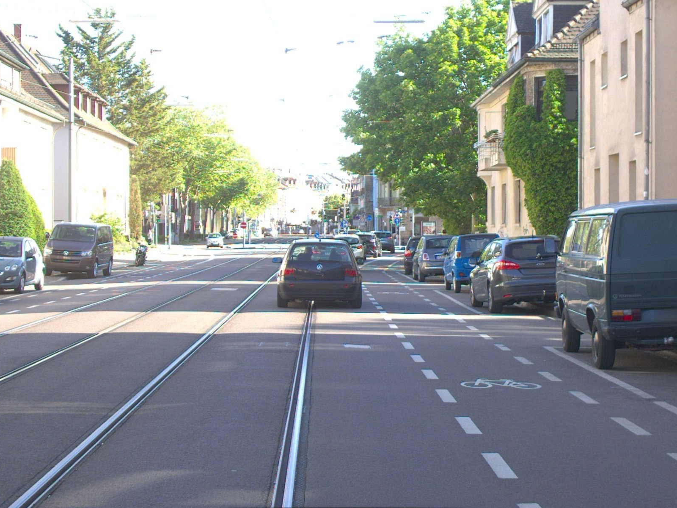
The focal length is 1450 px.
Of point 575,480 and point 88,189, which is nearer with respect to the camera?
point 575,480

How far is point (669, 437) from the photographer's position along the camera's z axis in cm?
1134

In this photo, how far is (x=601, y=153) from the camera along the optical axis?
36866 millimetres

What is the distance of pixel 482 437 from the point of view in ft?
36.7

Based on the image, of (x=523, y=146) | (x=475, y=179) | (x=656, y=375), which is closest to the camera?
(x=656, y=375)

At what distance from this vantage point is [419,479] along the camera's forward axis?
923 centimetres

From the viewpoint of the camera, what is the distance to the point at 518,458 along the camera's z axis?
1009cm

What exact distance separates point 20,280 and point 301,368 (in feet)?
73.8

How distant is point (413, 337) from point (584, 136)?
24.7 m

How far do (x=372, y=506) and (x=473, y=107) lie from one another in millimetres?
58237

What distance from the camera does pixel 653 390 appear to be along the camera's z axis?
14979 millimetres

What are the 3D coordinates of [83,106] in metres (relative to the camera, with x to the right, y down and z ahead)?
(-13.30, -7.63, 75.60)

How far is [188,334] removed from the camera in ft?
71.3

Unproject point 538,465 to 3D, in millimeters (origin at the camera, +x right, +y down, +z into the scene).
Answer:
(1349, 1416, 9770)

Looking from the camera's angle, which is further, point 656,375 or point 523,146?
point 523,146

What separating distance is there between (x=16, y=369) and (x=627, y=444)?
309 inches

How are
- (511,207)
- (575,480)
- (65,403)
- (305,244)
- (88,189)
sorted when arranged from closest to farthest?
(575,480) < (65,403) < (305,244) < (511,207) < (88,189)

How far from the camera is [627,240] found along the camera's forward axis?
1596 centimetres

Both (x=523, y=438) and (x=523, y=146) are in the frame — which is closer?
(x=523, y=438)

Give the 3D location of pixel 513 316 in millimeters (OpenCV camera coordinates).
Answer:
(3370, 1191, 27948)

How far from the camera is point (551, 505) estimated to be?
838cm

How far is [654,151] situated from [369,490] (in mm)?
23234

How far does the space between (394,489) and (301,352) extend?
9.85 metres
